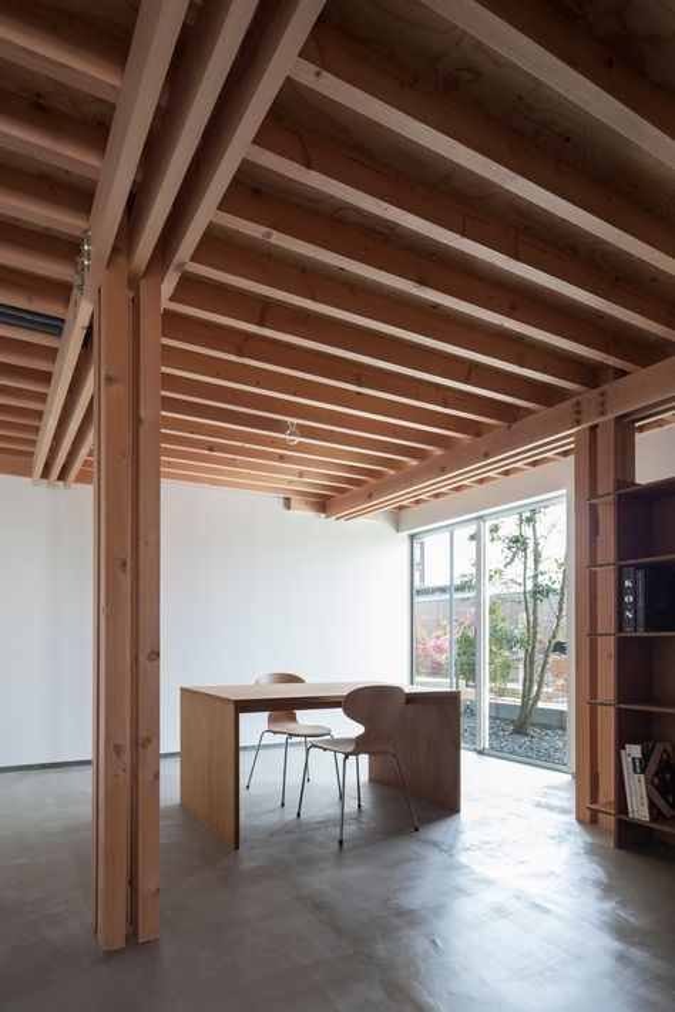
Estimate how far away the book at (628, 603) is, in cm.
382.0
